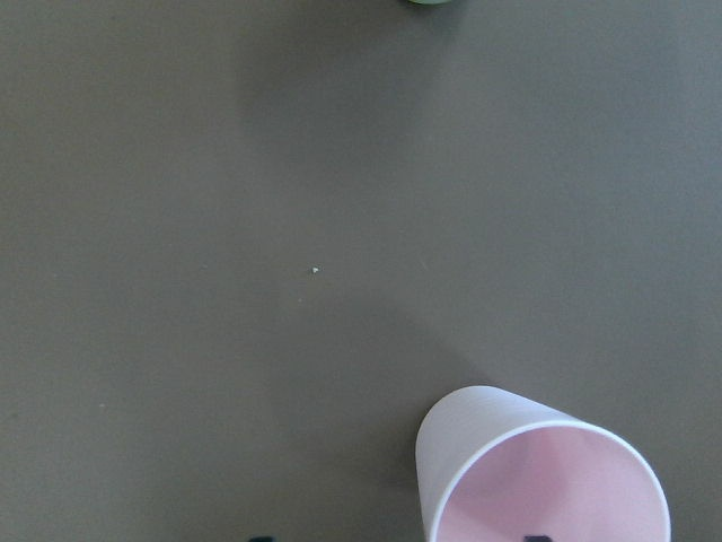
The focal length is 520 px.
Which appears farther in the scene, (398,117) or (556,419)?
(398,117)

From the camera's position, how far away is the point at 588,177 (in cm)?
24.2

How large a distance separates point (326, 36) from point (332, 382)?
0.154m

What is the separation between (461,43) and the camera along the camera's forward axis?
0.235 metres

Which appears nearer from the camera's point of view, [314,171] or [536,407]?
[536,407]

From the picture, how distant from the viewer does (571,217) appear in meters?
0.243

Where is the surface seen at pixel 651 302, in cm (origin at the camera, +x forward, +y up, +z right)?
(24.7, -1.3, 13.7)

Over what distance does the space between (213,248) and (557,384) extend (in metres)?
0.169

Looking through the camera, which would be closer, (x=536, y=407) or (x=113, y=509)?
(x=536, y=407)

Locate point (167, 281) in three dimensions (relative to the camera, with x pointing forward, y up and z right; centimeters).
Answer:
(23.1, -0.3, -8.5)

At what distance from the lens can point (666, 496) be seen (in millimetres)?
253

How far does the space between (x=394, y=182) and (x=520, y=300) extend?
80mm

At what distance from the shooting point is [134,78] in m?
0.226

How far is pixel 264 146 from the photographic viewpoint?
23.1 cm

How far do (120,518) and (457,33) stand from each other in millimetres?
264

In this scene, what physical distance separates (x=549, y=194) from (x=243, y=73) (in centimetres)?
14.8

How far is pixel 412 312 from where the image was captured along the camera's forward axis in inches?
9.41

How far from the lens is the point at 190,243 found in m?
0.231

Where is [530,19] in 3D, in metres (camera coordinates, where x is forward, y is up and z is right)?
(0.237, 0.115, 0.077)

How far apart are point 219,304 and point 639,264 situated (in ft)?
0.638

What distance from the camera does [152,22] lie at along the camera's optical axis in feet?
0.740
